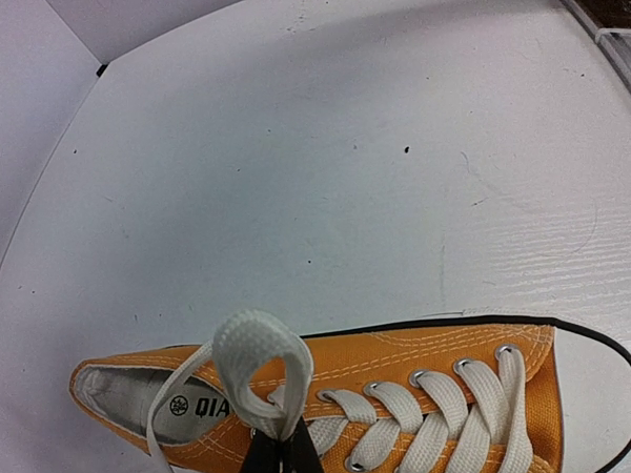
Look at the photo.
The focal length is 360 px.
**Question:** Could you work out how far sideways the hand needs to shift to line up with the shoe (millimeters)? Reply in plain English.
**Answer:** For the fingers to line up with the shoe, the hand should shift 64 millimetres right.

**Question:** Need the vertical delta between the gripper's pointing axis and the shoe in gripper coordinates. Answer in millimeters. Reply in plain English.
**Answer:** To bring the jaws onto the shoe vertically in the wrist view, the gripper should travel 5 millimetres down.

